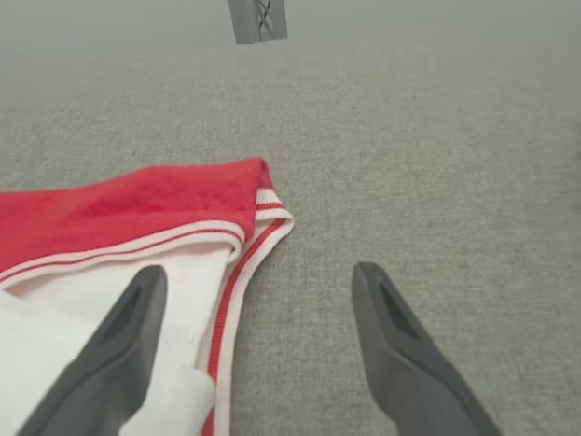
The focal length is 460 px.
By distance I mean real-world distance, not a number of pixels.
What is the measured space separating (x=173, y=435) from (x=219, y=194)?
0.290 feet

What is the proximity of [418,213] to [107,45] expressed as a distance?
0.587m

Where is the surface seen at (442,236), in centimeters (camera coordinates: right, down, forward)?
(5.4, 0.7, 17.0)

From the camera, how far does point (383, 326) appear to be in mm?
89

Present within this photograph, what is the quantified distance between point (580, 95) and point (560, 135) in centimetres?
4.1

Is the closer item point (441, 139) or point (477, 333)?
point (477, 333)

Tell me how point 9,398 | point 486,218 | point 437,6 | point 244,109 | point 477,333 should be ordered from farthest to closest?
point 437,6 → point 244,109 → point 486,218 → point 477,333 → point 9,398

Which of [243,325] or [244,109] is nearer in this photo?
[243,325]

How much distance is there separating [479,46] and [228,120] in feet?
0.522

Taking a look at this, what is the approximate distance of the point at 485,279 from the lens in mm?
155

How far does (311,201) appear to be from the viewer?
19.0cm

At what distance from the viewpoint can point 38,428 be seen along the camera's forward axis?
0.062 metres

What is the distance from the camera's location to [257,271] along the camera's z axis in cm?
16.4

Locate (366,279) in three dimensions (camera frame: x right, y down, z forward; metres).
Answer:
(0.016, 0.014, 0.102)

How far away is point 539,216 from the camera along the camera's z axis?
0.571ft

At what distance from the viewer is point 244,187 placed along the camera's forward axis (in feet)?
0.573

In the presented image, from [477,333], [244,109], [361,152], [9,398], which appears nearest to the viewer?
[9,398]

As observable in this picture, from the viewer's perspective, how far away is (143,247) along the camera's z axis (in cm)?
15.3

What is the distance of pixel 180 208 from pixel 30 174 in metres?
0.116

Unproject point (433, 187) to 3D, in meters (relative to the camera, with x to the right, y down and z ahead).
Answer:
(0.057, -0.012, 0.190)

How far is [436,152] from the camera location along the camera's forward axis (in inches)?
8.14

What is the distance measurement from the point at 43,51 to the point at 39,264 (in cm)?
60.1

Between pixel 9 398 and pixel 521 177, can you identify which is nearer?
pixel 9 398
